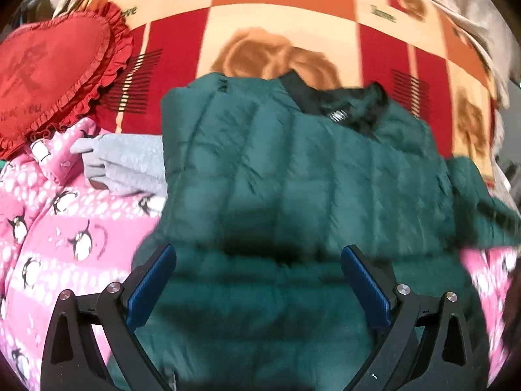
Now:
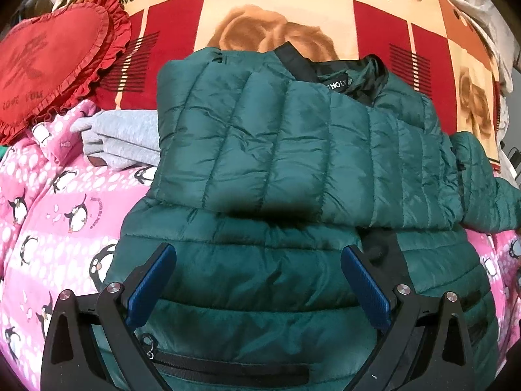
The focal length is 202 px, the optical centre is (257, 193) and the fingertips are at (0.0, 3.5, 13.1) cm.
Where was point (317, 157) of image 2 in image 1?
[322, 198]
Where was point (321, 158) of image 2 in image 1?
[326, 200]
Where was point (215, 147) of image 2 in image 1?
[224, 187]
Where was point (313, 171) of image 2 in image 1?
[319, 213]
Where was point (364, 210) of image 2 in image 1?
[364, 248]
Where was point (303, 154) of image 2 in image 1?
[309, 196]
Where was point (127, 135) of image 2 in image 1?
[131, 163]
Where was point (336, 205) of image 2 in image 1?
[339, 243]
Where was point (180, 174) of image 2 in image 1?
[189, 214]
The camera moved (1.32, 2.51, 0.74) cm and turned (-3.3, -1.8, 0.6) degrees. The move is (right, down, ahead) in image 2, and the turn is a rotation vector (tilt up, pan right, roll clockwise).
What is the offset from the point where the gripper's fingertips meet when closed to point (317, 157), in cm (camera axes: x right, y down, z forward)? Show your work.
In image 1: (322, 198)
Lens distortion: small
With the camera's turn undone = (322, 198) rotated by (3.3, 1.8, -0.6) degrees = (329, 186)
Disparity in y = 186 − 157 = 29 px
Pixels from centre = 186 − 193 = -7 px
Depth = (focal length × move down − pixels from centre × move ahead) ÷ disparity = (202 × 2.51 − (-7) × 0.74) ÷ 29 = (507.02 − (-5.18)) ÷ 29 = 512.2 ÷ 29 = 17.7 cm
Right of the camera ≈ 5.4 cm
Down from the camera ≈ -3.3 cm
Offset = (right, down, depth) − fingertips = (5.4, -3.3, 17.7) − (0.0, 3.5, 13.1) = (5.4, -6.8, 4.6) cm
Would the fingertips close on that exact spot? no
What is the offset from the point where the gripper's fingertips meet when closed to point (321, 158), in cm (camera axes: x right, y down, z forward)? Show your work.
In image 1: (326, 200)
Lens distortion: small
With the camera's turn undone = (326, 200) rotated by (3.3, 1.8, -0.6) degrees = (333, 188)
Disparity in y = 188 − 158 = 30 px
Pixels from centre = 188 − 193 = -5 px
Depth = (focal length × move down − pixels from centre × move ahead) ÷ disparity = (202 × 2.51 − (-5) × 0.74) ÷ 30 = (507.02 − (-3.7)) ÷ 30 = 510.72 ÷ 30 = 17.0 cm
Right of the camera ≈ 5.6 cm
Down from the camera ≈ -3.0 cm
Offset = (right, down, depth) − fingertips = (5.6, -3.0, 17.0) − (0.0, 3.5, 13.1) = (5.6, -6.5, 3.9) cm
Would the fingertips close on that exact spot? no
